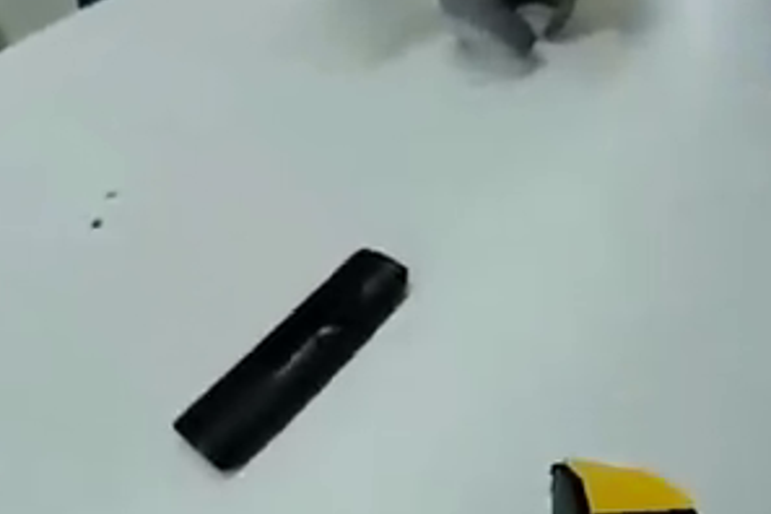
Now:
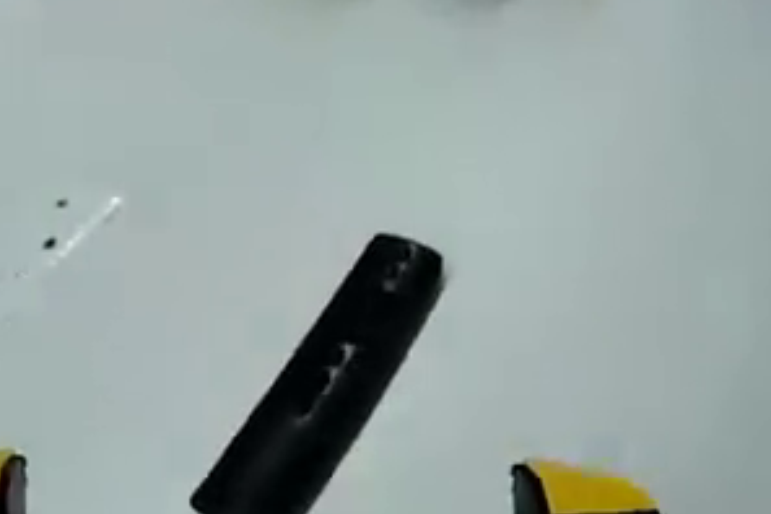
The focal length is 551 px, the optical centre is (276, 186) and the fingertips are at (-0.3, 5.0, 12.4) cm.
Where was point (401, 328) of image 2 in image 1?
[364, 323]
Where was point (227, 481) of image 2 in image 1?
[207, 412]
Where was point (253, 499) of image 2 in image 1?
[227, 428]
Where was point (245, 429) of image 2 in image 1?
[229, 376]
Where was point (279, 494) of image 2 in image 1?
[248, 427]
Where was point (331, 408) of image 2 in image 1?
[301, 371]
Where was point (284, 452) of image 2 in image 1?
[258, 397]
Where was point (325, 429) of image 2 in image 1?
[293, 387]
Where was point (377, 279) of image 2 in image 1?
[356, 282]
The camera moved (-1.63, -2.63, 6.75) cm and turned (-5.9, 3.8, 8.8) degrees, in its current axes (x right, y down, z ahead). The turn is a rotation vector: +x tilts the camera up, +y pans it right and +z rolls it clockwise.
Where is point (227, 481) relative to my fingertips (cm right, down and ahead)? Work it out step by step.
Same point in image 1: (207, 412)
Lens distortion: too large to triangulate
Depth ≈ 19.6 cm
Right of the camera ≈ -2.0 cm
Down from the camera ≈ 11.7 cm
From the fingertips = (right, down, depth) - fingertips = (-2.0, 11.7, 19.6) - (-0.3, 5.0, 12.4) = (-1.7, 6.7, 7.2) cm
Would closing now pinch that exact spot? no
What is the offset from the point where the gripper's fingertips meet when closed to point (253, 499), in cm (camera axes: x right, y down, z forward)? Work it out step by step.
Same point in image 1: (227, 428)
Lens distortion: too large to triangulate
Depth ≈ 18.9 cm
Right of the camera ≈ -0.9 cm
Down from the camera ≈ 12.2 cm
From the fingertips = (right, down, depth) - fingertips = (-0.9, 12.2, 18.9) - (-0.3, 5.0, 12.4) = (-0.6, 7.2, 6.5) cm
Would closing now pinch that exact spot? no
